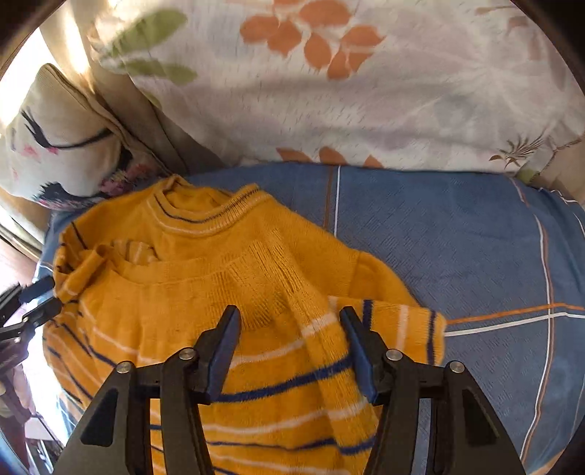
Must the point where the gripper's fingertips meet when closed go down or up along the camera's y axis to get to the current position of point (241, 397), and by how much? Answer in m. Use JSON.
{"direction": "down", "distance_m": 0.055}

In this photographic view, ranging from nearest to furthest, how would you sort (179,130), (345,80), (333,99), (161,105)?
(345,80) → (333,99) → (161,105) → (179,130)

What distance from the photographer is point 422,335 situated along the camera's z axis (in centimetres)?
11.6

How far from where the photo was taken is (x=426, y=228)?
0.527ft

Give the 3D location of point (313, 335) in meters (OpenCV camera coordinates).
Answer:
(0.012, 0.043, 0.107)

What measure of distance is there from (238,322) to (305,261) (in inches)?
2.65

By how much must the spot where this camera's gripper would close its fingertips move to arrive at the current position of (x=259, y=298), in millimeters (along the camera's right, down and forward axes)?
(-20, -7, 9)

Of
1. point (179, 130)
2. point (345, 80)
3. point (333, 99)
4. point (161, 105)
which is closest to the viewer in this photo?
point (345, 80)

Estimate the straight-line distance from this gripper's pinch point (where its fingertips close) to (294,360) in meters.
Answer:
0.029

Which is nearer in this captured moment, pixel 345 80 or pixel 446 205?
pixel 345 80

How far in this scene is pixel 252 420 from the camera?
108 millimetres

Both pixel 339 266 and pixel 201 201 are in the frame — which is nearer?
pixel 339 266

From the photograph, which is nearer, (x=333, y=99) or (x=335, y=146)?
(x=333, y=99)

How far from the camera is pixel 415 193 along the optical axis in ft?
0.578

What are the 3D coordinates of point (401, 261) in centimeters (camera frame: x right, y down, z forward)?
(8.6, 0.8, 15.6)

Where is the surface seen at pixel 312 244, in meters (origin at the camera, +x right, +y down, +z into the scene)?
(0.017, -0.005, 0.161)

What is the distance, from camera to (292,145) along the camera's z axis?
20.0 cm

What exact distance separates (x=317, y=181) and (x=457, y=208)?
0.137 m

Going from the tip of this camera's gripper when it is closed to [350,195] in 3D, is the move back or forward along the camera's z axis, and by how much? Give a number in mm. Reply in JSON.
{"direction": "forward", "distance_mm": 62}

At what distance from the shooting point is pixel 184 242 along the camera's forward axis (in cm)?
18.2

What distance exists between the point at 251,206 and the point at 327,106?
0.099m

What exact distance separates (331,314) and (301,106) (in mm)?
148

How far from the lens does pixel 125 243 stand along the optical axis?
0.629ft

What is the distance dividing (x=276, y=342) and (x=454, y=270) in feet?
0.468

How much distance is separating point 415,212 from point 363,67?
0.124 meters

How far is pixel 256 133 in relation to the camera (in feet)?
0.623

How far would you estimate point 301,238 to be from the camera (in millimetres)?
164
